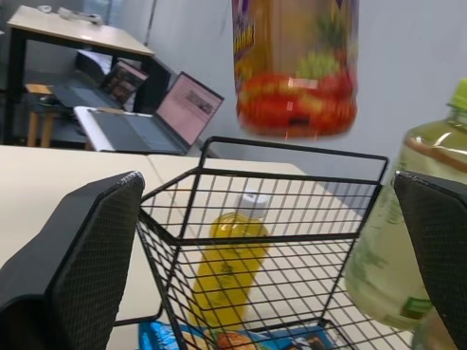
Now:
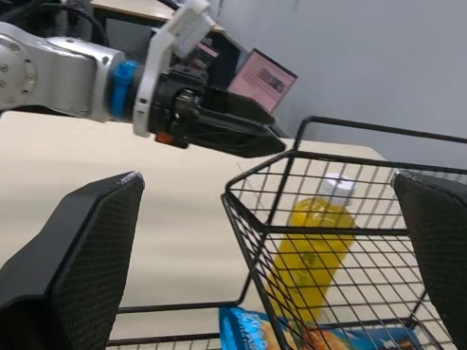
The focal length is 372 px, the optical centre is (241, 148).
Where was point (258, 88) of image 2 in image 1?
[186, 110]
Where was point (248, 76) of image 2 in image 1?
[177, 98]
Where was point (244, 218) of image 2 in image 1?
[155, 232]
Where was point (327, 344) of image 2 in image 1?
[240, 347]
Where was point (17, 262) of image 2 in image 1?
on the gripper
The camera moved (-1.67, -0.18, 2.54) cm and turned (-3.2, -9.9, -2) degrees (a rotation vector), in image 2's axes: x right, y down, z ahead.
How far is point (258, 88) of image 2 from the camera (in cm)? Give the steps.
In image 1: (186, 110)
Lens distortion: small
With the camera's turn undone = (186, 110) rotated by (3.2, 9.9, 2) degrees = (252, 89)
Disparity in x = 252 - 258 = -6 px, too small to triangulate
Depth by eye ≈ 121.9 cm
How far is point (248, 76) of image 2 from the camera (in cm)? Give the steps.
In image 1: (177, 98)
Lens distortion: small
With the camera's turn undone = (177, 98) rotated by (3.2, 9.9, 2) degrees = (244, 76)
Disparity in x = 244 - 248 = -4 px, too small to triangulate
Depth by eye ≈ 128.7 cm
